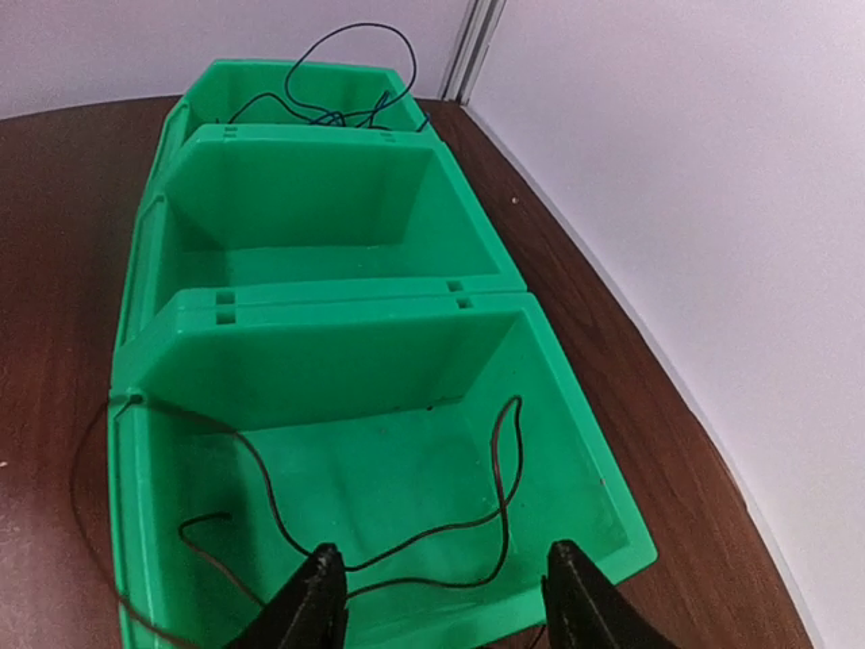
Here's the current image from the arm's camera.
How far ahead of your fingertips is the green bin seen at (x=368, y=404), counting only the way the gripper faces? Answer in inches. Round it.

5

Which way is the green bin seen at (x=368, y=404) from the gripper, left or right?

left

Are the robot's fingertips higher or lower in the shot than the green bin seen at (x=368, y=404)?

lower

